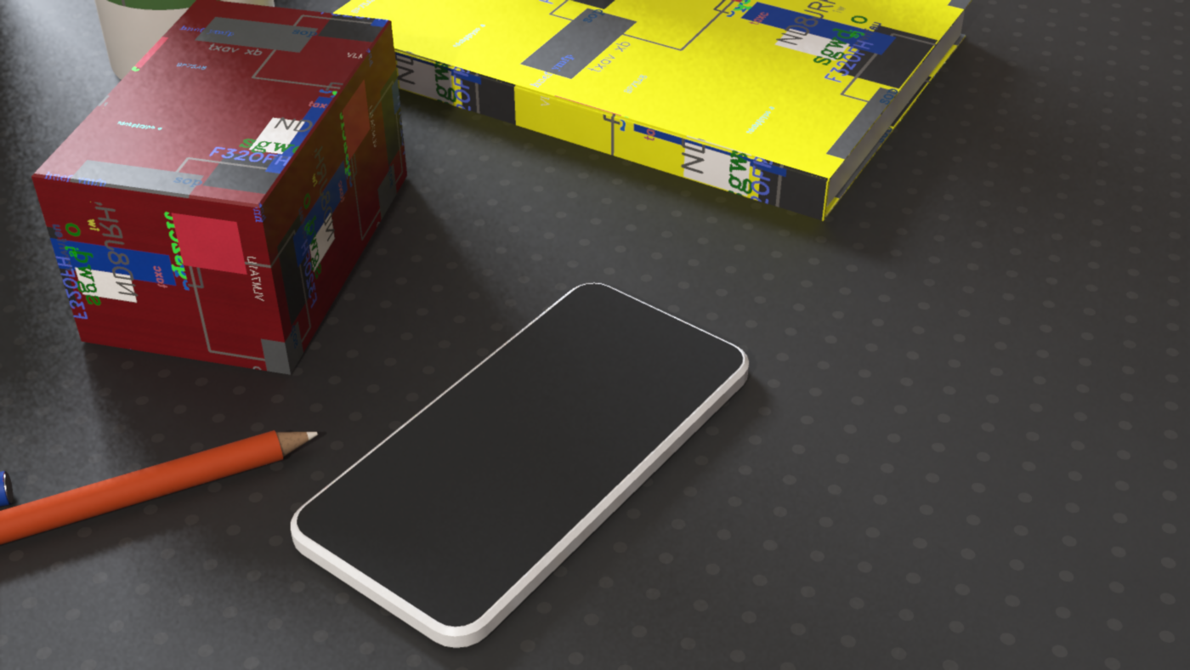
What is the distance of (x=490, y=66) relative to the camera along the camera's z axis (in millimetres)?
613

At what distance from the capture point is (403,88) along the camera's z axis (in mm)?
635

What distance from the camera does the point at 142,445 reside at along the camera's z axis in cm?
46.7

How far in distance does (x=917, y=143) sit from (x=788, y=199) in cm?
7.6

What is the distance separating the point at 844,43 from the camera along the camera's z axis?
62.7cm

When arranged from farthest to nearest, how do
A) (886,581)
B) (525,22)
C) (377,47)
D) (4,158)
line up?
1. (525,22)
2. (4,158)
3. (377,47)
4. (886,581)

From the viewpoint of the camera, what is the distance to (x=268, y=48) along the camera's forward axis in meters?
0.522

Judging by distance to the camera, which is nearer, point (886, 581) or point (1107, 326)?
point (886, 581)

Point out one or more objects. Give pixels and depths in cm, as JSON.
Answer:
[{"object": "book", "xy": [688, 79], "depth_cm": 60.5}]

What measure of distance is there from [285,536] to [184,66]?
0.179 m

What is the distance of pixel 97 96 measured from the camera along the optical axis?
0.632m

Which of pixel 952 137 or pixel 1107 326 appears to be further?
pixel 952 137

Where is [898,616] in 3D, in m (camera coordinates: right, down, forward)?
(0.086, 0.080, 0.414)

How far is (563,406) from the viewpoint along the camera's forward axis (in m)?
0.469

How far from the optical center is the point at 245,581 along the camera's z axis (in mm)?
425

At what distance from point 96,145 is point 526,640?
0.215m

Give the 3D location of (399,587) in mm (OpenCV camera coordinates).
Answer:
(-55, 72, 412)

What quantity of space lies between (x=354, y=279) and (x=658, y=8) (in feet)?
0.683
